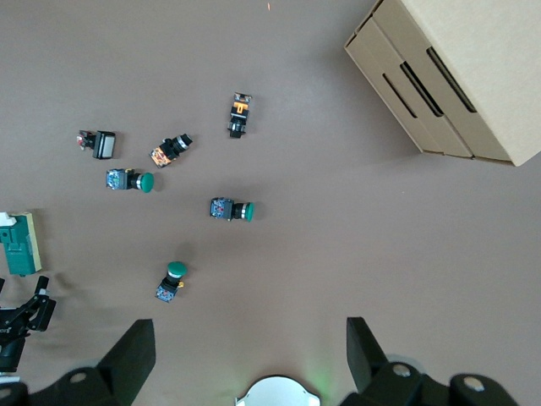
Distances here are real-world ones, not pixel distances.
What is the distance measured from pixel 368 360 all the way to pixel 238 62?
1.858ft

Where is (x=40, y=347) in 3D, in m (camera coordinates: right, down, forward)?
(-0.511, 0.315, 0.713)

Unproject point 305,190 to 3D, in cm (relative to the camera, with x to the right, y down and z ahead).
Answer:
(6.3, -2.6, 62.8)

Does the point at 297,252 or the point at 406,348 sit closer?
the point at 297,252

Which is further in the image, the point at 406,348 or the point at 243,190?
the point at 406,348

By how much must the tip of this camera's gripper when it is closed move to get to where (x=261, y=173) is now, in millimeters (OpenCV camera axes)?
(-10, -118, 459)

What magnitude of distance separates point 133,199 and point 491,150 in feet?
1.934

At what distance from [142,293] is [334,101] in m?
0.540

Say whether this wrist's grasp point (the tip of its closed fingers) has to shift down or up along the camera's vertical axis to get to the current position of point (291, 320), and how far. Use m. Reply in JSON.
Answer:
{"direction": "down", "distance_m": 0.184}

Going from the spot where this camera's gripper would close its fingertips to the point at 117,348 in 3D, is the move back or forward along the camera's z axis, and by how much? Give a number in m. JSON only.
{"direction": "back", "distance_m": 0.041}

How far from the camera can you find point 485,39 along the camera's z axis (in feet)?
1.098

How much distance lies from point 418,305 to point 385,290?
3.17 inches

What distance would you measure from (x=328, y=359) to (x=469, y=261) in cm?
35.8

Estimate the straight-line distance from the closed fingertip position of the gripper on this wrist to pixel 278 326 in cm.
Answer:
56.5

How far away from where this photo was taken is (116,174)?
595 mm

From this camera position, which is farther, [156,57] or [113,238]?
[113,238]

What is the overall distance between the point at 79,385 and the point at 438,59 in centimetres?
40.4

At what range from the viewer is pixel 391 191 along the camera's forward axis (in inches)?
24.64

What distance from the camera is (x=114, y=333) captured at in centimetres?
70.1

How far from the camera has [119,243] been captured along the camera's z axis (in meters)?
0.657

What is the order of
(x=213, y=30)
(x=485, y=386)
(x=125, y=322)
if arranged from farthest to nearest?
(x=125, y=322), (x=213, y=30), (x=485, y=386)

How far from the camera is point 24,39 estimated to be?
1.895ft

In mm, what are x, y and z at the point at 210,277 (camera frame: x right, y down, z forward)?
(-128, 149, 670)

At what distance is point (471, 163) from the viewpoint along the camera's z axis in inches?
24.04

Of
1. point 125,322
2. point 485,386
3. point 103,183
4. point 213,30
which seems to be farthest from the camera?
point 125,322

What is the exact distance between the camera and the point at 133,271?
0.669 meters

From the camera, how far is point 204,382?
28.51 inches
